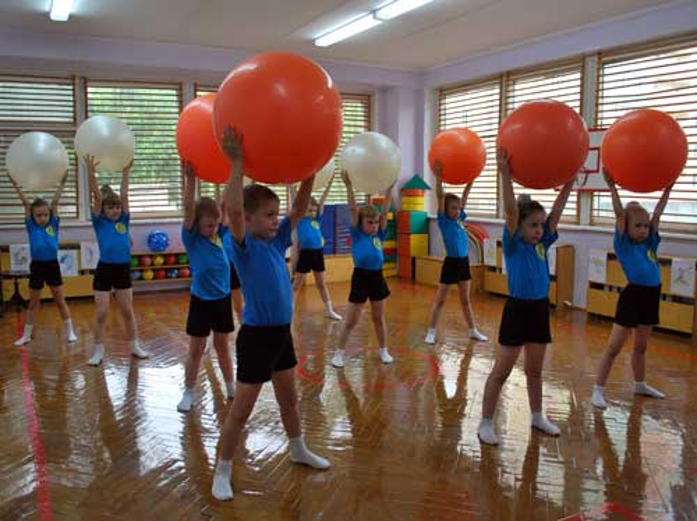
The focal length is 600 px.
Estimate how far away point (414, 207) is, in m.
9.51
